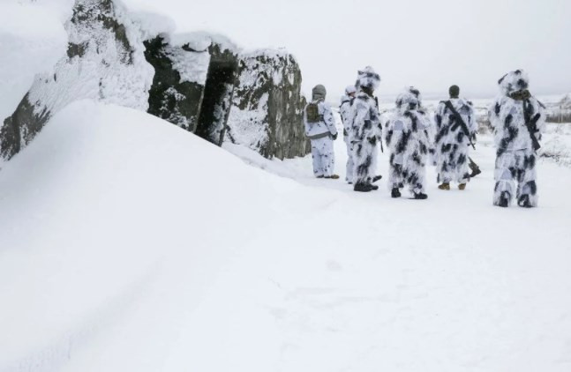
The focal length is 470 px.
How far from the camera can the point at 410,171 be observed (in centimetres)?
704

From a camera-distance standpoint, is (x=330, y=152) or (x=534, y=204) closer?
(x=534, y=204)

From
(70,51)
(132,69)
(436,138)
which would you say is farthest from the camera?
(436,138)

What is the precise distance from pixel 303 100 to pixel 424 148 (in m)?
5.78

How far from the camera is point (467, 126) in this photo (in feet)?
27.0

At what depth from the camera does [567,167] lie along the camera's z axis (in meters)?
11.3

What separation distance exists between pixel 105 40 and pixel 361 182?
477 centimetres

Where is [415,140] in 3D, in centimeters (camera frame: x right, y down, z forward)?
(194, -68, 710)

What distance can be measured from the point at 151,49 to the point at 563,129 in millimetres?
26607

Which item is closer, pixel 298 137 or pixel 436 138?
pixel 436 138

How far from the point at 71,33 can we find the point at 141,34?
1.56 m

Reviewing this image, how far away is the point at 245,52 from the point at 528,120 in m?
5.12

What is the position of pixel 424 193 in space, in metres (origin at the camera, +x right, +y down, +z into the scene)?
(2.07, 0.11, 7.03)

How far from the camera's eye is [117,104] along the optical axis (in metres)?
4.31

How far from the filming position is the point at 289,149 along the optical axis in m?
11.0

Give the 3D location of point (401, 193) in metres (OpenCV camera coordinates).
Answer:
(1.94, 0.13, 7.90)

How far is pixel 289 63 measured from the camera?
1091 cm

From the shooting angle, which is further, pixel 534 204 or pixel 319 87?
pixel 319 87

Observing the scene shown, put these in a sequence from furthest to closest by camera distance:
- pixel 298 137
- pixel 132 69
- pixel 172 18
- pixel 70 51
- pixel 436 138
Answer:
pixel 298 137
pixel 436 138
pixel 172 18
pixel 132 69
pixel 70 51

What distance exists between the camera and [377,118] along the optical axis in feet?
25.5

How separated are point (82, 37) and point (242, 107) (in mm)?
5365

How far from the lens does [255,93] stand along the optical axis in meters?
9.28

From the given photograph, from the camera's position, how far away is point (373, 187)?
8.01 m
